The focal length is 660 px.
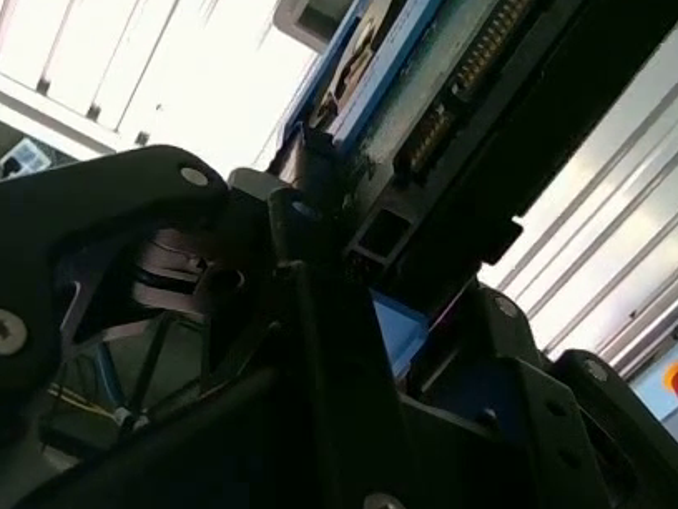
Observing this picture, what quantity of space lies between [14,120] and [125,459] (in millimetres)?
496

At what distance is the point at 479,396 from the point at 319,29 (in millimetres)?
357

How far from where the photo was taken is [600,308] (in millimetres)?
585

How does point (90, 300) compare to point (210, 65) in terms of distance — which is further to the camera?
point (210, 65)

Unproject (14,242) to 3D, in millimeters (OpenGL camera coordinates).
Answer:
(-40, 2, -80)

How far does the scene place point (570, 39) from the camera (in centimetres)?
10.1

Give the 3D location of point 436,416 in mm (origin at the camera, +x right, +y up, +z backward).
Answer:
(13, -22, -91)

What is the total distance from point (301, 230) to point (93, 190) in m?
0.035

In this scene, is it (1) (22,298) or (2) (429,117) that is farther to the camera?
(2) (429,117)

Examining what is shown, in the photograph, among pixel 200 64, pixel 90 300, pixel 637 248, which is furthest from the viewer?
pixel 637 248

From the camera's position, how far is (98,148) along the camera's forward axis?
1.660 feet

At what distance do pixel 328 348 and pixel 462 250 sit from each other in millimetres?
44

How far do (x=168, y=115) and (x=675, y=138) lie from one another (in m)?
0.385

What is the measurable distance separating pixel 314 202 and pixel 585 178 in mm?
442

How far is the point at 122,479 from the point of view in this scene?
0.063 m

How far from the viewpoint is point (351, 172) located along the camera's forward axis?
13.8 centimetres

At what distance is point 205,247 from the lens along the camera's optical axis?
4.36 inches

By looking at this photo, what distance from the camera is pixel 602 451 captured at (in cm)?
11.0

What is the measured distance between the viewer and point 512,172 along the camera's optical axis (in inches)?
4.40

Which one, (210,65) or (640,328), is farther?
(640,328)

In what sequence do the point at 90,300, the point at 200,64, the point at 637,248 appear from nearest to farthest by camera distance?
the point at 90,300 → the point at 200,64 → the point at 637,248

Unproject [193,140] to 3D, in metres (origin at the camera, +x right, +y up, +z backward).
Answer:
(-0.112, 0.088, -0.502)

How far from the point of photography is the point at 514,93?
4.17 inches
